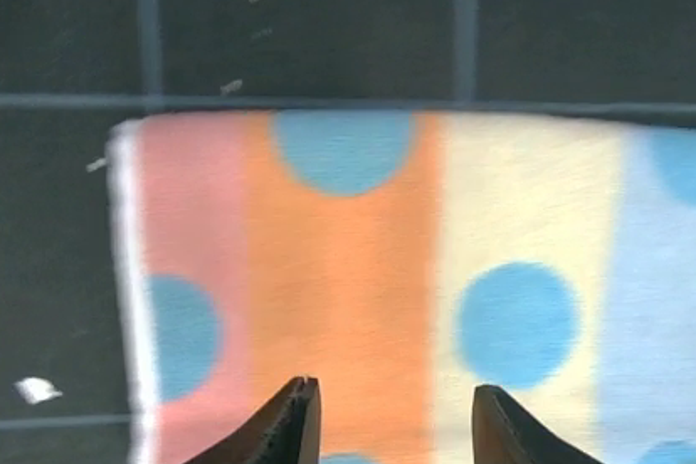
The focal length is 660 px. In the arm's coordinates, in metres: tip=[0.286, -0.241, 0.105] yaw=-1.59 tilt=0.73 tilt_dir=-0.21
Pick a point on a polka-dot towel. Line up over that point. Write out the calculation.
Polka-dot towel: at (661, 284)
Going straight down, the gripper lands at: (360, 340)
Gap right in the picture: about 0.108 m
Gap up in the picture: about 0.016 m
Picture right, in the arm's axes = (cos(yaw), sin(yaw)) = (cos(-1.59), sin(-1.59)) = (-0.019, -1.000)
Picture up, in the arm's axes = (-sin(yaw), cos(yaw)) = (1.000, -0.019)
Move = gap right * picture right + gap up * picture up = 0.108 * (-0.019, -1.000) + 0.016 * (1.000, -0.019) = (0.014, -0.108) m
Goal = tip + move = (0.286, -0.241) + (0.014, -0.108) = (0.300, -0.349) m
Length of the move = sqrt(0.014^2 + (-0.108)^2) = 0.109 m
Lined up already (within 0.02 m)? 0.109 >= 0.02, so no
